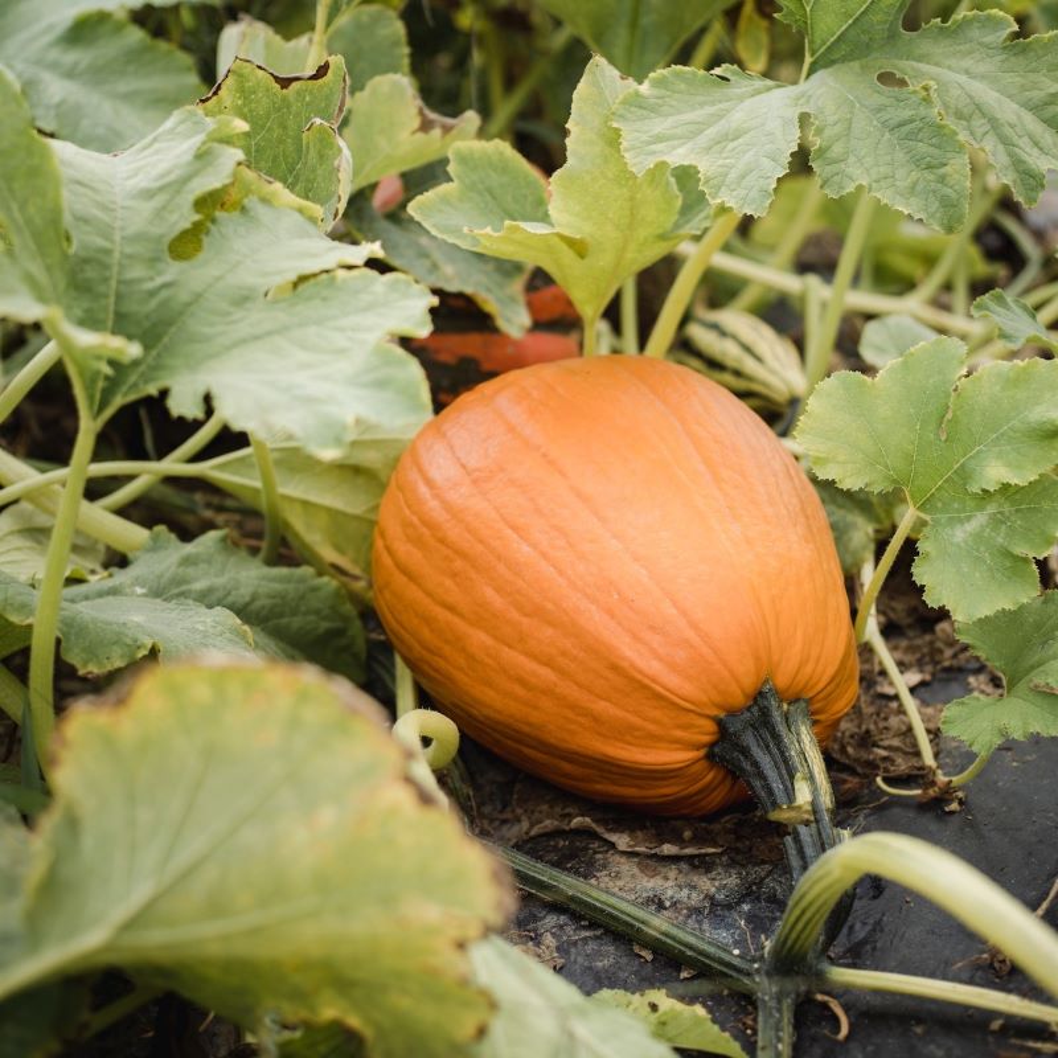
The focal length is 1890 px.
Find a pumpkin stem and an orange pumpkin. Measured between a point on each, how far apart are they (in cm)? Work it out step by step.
Pumpkin stem: at (782, 773), depth ~ 98.2 cm
Orange pumpkin: at (611, 578), depth ~ 99.9 cm
Offset across the image ~ 13.4 cm
Depth offset = 99.9 - 98.2 = 1.7 cm
Total distance = sqrt(offset across the image**2 + depth offset**2) = sqrt(13.4**2 + 1.7**2) = 13.5 cm
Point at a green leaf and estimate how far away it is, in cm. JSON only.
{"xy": [578, 206], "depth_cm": 105.1}
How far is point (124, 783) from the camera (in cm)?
75.7
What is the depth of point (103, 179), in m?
0.933
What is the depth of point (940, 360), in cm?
101.8
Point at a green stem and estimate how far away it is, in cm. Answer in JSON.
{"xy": [53, 585], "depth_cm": 92.3}
